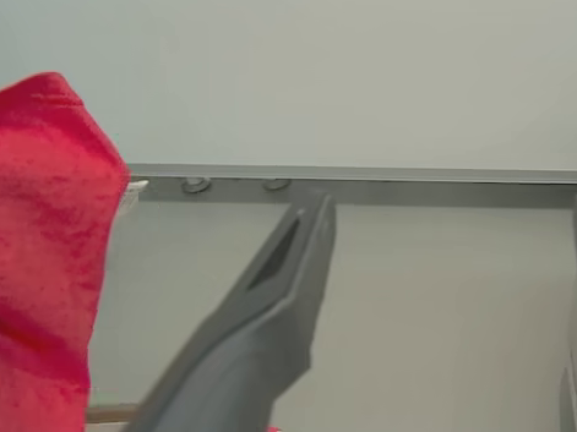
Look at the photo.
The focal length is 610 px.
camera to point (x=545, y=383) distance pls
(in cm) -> 55.8 centimeters
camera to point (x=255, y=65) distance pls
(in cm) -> 67.3 centimeters
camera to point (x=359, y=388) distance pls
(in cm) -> 60.2 centimeters
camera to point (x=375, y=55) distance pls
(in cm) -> 62.8 centimeters
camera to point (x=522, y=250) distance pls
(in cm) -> 68.4 centimeters
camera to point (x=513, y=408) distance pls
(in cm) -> 54.8 centimeters
